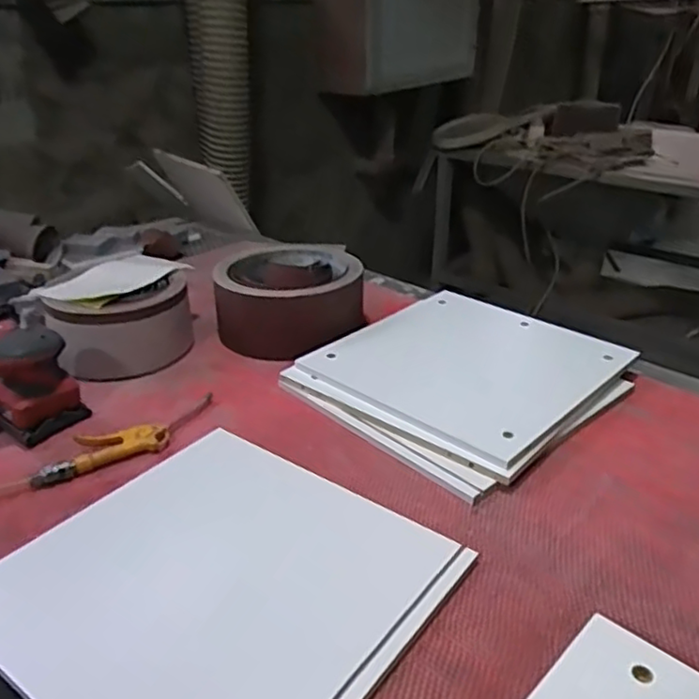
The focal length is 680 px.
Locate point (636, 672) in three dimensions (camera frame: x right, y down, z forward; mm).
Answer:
(211, 237, 498)

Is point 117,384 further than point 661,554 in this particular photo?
Yes

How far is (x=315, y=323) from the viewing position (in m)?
1.158

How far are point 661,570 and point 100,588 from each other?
0.688 m

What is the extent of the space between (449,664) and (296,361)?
551 millimetres

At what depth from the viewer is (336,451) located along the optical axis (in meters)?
0.928

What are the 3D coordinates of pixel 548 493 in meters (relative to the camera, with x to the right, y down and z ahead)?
(0.237, 0.171, 0.808)

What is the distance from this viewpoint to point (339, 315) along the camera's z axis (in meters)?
1.177

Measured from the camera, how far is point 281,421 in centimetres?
97.1

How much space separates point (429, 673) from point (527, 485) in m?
0.300

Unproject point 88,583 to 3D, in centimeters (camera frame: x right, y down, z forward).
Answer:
(-33.9, 30.4, 87.8)

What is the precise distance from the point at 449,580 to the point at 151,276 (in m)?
0.773

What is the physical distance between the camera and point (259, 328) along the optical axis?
1.133 m

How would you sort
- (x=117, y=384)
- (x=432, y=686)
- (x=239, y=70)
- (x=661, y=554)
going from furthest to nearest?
(x=239, y=70)
(x=117, y=384)
(x=661, y=554)
(x=432, y=686)

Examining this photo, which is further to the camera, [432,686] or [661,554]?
[661,554]

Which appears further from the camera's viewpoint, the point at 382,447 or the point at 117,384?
the point at 117,384

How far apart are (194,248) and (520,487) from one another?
1333mm

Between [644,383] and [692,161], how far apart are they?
1691 millimetres

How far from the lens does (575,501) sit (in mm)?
794

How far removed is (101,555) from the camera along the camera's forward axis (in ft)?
2.832

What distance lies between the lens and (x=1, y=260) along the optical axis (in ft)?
5.055

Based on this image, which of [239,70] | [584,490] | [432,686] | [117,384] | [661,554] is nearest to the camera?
[432,686]
